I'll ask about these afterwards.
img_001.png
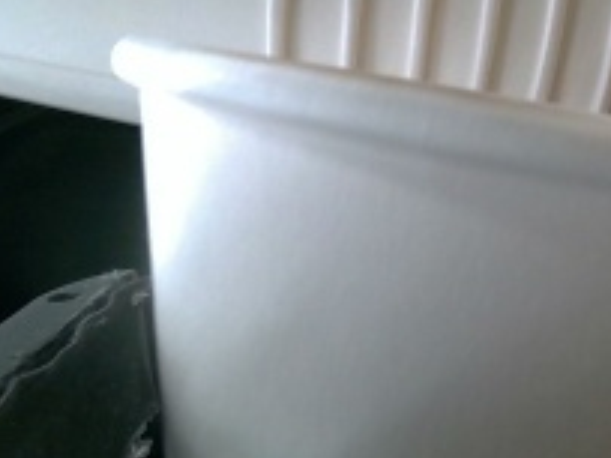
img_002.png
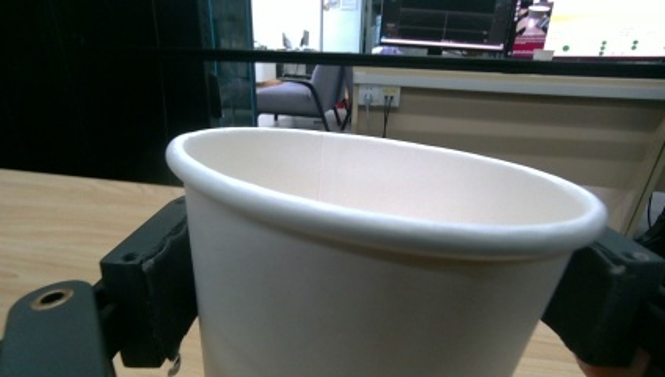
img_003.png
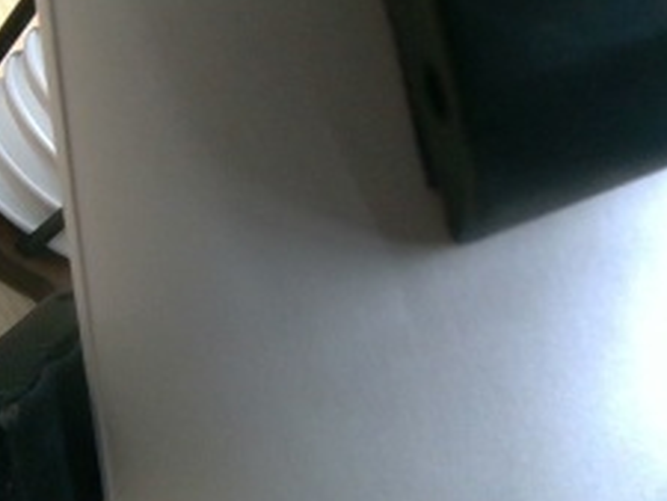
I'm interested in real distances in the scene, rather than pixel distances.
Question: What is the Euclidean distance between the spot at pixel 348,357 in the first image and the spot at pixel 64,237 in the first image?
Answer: Approx. 1.678 m.

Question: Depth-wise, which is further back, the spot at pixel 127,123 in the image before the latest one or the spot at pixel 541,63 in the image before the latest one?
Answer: The spot at pixel 127,123 in the image before the latest one.

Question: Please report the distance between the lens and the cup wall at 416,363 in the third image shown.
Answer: Approx. 0.053 m.

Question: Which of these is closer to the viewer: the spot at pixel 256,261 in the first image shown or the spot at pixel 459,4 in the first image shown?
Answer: The spot at pixel 256,261 in the first image shown.

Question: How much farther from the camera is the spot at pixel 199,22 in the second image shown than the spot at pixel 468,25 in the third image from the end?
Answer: 1.131 m.

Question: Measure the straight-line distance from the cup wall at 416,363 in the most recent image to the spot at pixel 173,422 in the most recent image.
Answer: Approx. 0.023 m.

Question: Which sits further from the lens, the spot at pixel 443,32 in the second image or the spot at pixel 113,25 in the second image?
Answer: The spot at pixel 443,32 in the second image.

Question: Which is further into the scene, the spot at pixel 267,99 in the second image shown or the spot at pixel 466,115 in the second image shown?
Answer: The spot at pixel 267,99 in the second image shown.

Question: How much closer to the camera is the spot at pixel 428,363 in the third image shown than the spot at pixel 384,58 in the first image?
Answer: 0.093 m.

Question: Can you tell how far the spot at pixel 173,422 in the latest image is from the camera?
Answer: Approx. 0.059 m.

